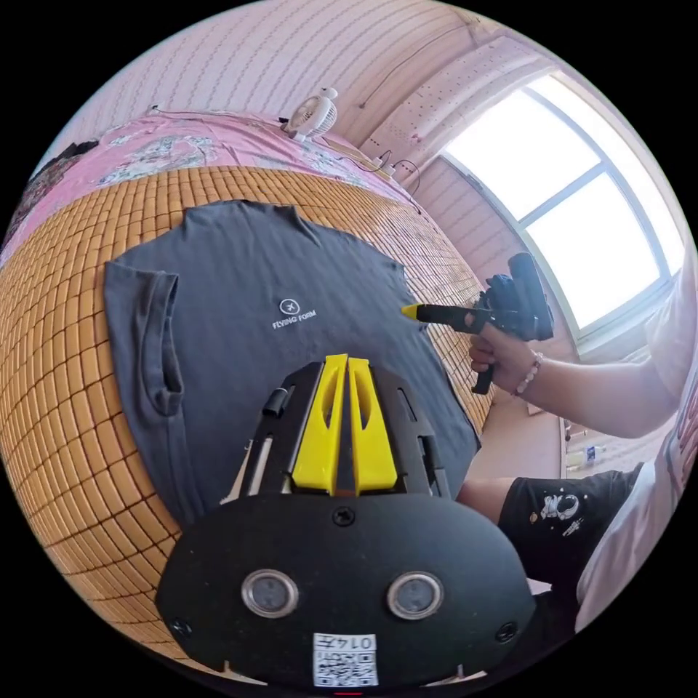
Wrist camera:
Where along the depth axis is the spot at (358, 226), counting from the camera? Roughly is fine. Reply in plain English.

In this image, the depth of the spot at (358, 226) is roughly 0.51 m.

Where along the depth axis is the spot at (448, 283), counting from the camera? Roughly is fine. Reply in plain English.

In this image, the depth of the spot at (448, 283) is roughly 0.70 m.

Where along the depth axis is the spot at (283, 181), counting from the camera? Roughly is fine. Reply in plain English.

In this image, the depth of the spot at (283, 181) is roughly 0.42 m.

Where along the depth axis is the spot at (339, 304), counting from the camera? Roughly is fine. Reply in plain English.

In this image, the depth of the spot at (339, 304) is roughly 0.35 m.

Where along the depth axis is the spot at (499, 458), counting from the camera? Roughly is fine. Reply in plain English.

In this image, the depth of the spot at (499, 458) is roughly 1.28 m.

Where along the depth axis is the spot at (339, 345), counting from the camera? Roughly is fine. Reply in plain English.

In this image, the depth of the spot at (339, 345) is roughly 0.31 m.

